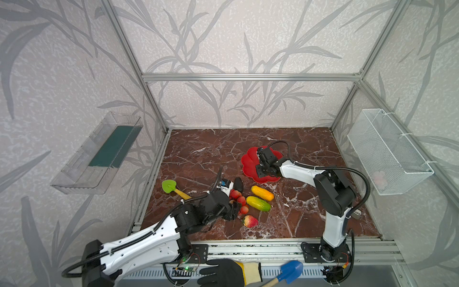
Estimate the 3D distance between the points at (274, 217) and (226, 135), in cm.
60.6
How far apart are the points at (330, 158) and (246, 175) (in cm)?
55.2
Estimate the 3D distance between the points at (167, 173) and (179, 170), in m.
0.066
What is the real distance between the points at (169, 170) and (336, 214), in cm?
86.6
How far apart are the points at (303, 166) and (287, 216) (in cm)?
37.4
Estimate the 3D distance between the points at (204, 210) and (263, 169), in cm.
38.9
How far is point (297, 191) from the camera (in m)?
0.944
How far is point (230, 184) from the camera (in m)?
0.689
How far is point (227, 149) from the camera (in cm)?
112.6
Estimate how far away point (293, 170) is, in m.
0.639
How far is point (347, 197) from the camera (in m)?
0.531
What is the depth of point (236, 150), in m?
1.121
